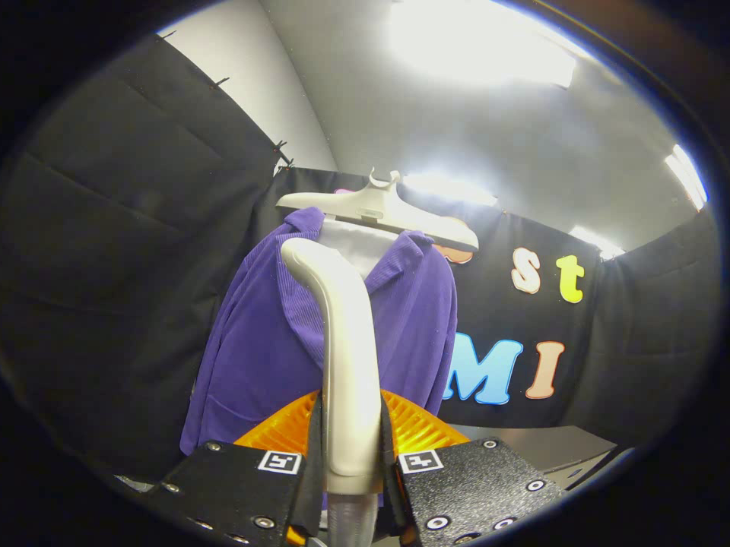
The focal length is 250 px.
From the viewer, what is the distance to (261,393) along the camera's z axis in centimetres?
29.7

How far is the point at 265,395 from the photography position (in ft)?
0.973

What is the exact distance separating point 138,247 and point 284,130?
184.7cm

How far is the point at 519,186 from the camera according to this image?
2.431 m

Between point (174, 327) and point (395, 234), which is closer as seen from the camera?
point (395, 234)

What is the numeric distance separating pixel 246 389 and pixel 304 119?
269.3cm

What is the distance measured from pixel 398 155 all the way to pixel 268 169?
84.14 inches

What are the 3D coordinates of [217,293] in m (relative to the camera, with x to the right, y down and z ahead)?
(-0.544, 0.081, 0.803)

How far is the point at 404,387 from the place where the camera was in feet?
1.001

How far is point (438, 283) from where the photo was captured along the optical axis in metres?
0.354

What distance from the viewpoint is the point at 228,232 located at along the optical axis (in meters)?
0.899

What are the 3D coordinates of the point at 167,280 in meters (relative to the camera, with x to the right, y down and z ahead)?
(-0.647, 0.019, 0.634)

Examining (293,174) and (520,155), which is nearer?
(293,174)

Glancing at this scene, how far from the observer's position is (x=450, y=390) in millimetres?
765

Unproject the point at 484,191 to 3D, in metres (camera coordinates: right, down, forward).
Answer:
(1.561, -1.233, 2.810)

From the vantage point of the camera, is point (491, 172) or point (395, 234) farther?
point (491, 172)

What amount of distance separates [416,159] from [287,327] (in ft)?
9.925

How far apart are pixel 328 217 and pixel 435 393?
376 mm

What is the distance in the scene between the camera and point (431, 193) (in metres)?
1.109

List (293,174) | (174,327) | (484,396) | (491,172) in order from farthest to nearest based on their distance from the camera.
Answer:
(491,172) > (293,174) > (484,396) > (174,327)

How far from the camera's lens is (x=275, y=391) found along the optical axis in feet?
0.979

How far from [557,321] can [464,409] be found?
60.5 cm

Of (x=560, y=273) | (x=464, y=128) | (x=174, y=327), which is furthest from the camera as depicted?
(x=464, y=128)
